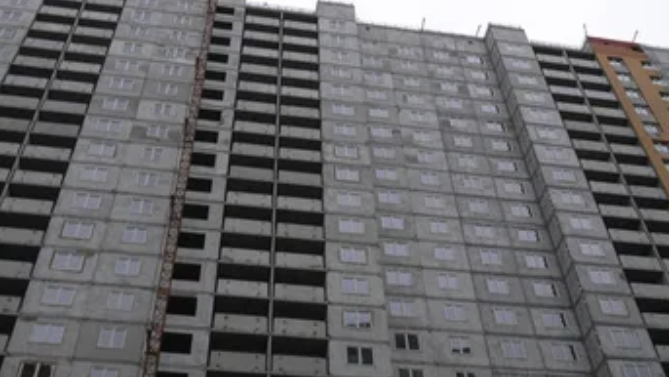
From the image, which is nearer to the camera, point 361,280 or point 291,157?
point 361,280

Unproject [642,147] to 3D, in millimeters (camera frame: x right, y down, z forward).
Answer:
(28133, -3726, 74638)

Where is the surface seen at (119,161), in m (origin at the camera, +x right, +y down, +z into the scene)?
(-16.01, -2.01, 61.69)

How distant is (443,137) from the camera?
7388cm

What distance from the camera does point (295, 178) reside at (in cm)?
6398

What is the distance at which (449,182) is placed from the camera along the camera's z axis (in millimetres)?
68905

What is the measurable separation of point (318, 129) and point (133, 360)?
93.7 feet

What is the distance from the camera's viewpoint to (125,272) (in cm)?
5294

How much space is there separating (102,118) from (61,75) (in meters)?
8.41

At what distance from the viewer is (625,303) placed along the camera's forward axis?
191 ft

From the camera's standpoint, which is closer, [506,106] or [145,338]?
[145,338]

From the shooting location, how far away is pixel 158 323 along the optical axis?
4951cm

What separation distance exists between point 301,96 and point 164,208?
771 inches

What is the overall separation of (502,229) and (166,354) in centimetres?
2945

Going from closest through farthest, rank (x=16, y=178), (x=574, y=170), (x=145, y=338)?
(x=145, y=338), (x=16, y=178), (x=574, y=170)

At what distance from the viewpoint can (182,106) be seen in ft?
223

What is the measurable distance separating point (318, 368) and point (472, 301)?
14.0 meters

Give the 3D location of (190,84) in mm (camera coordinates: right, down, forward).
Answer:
(-12313, -8789, 70822)

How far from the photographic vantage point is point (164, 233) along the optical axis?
184ft

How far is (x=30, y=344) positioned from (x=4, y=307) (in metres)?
3.90

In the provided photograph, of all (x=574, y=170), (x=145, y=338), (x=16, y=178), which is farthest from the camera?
(x=574, y=170)

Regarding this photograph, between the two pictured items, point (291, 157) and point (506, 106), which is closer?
point (291, 157)

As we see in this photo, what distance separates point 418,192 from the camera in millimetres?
67220
